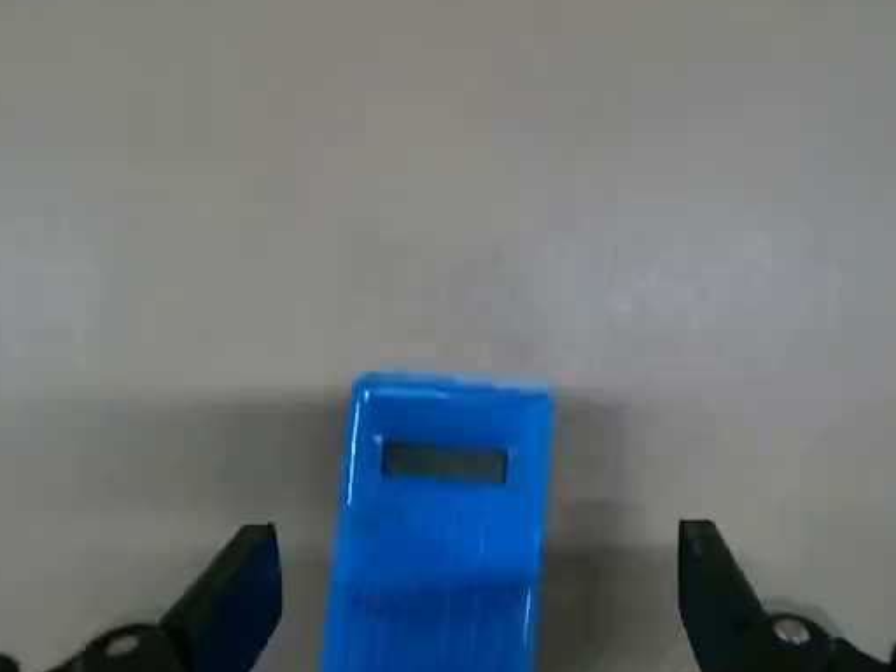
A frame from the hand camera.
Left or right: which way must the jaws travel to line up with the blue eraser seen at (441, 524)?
left
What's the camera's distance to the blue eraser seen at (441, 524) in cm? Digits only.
15.9
